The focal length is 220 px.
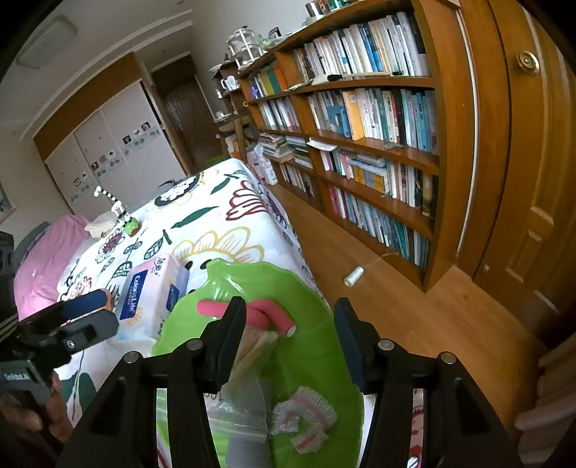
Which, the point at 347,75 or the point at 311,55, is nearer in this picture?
the point at 347,75

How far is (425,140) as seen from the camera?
1.807 ft

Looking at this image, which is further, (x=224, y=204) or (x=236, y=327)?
(x=224, y=204)

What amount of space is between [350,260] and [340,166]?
50.3cm

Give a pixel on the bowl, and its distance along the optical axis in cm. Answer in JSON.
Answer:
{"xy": [266, 277], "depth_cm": 19.6}

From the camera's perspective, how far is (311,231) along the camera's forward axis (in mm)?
1428

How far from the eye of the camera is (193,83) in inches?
149.43

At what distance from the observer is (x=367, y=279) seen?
1.02 m

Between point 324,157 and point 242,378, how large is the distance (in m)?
1.21

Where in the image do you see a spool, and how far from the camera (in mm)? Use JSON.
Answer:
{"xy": [353, 277], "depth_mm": 1027}

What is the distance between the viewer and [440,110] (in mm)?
369

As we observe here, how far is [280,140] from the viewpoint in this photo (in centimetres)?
143.1

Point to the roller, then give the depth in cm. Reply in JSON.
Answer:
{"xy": [259, 317], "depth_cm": 17.5}

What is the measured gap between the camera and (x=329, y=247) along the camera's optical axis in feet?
4.19

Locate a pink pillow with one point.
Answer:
(43,259)

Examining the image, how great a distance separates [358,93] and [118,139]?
3715mm

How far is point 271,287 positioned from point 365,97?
794 mm

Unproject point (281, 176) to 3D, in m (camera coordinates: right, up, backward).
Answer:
(-0.061, 0.610, -1.928)

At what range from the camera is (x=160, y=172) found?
3.12 m

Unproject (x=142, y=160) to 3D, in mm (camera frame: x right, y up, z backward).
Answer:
(-2409, 1379, -2879)

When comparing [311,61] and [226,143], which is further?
[226,143]
